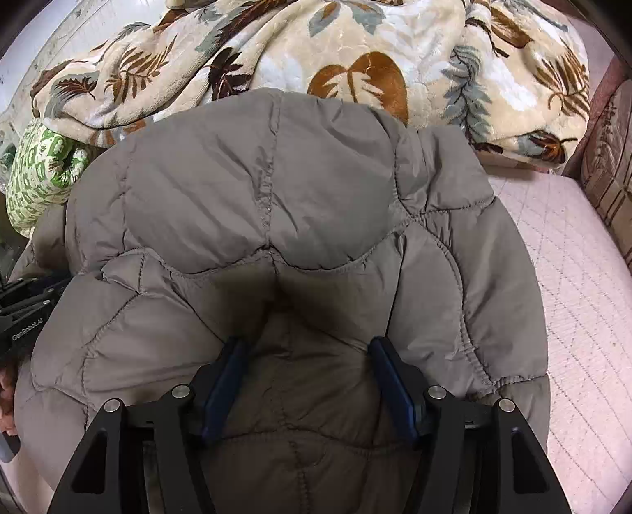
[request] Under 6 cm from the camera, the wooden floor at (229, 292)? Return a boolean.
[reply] I can't see the wooden floor here.
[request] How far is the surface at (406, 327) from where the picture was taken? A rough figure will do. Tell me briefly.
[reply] The camera is 11 cm from the surface at (406, 327).
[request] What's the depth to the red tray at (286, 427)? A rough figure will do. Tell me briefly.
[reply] I can't tell, because I don't see any red tray.
